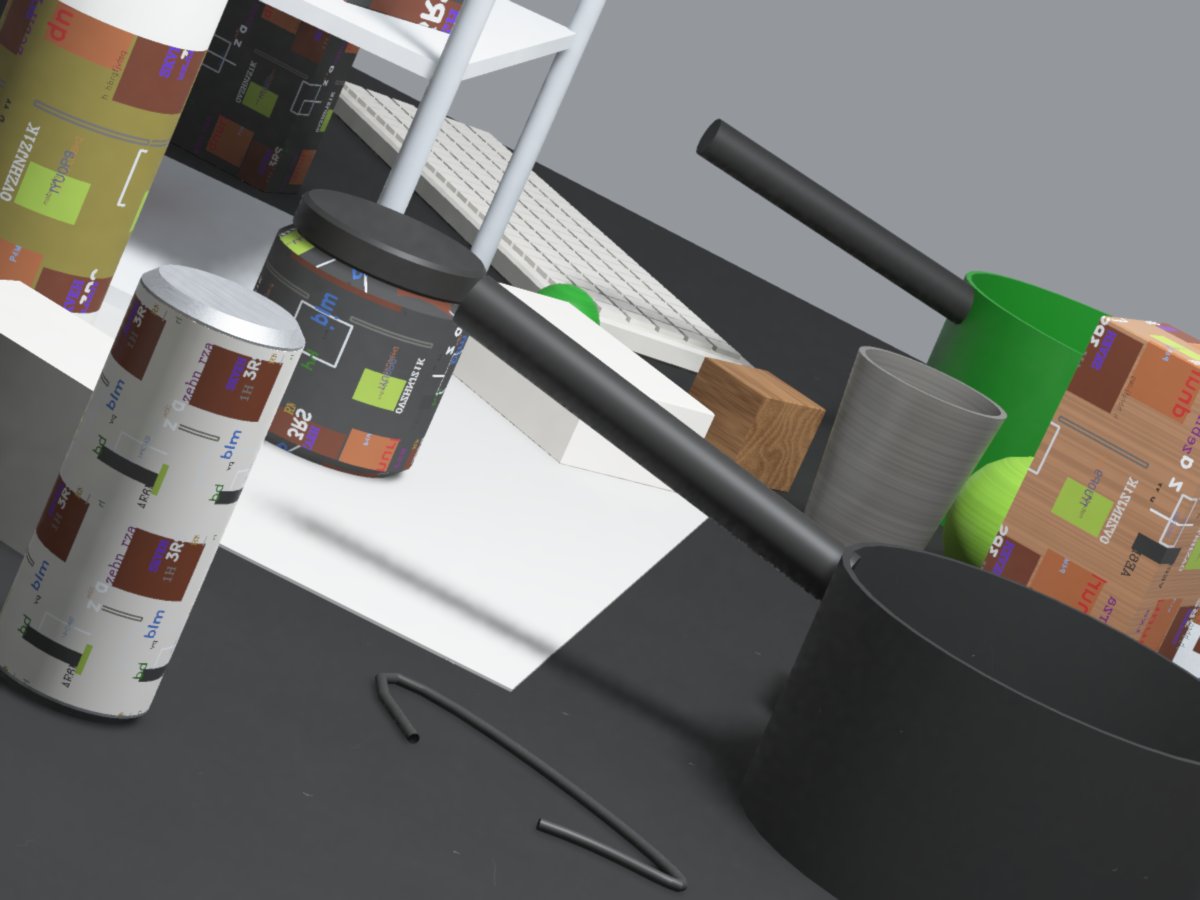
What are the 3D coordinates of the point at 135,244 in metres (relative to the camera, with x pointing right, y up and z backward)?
(-0.215, 0.095, -1.671)

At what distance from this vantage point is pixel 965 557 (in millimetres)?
1728

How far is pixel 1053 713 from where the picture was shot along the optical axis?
1207mm

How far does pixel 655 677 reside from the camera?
1400mm

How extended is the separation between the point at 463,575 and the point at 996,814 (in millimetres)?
283

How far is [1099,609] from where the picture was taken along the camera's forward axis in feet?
4.824

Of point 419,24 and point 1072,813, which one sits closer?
point 1072,813

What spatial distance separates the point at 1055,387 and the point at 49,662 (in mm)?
873

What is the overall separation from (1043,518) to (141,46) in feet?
1.378

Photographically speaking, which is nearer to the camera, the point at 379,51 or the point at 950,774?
the point at 950,774

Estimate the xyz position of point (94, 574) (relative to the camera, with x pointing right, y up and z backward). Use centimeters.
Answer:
(-15.1, -3.7, -107.9)

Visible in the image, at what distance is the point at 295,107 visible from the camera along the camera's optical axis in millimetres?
1944

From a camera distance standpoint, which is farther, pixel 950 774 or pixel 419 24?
pixel 419 24

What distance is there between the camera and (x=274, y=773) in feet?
3.682

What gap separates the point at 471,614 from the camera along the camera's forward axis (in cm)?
137.0

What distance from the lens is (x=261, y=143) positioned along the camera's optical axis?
1.953m

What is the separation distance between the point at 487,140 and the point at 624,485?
2.286 feet
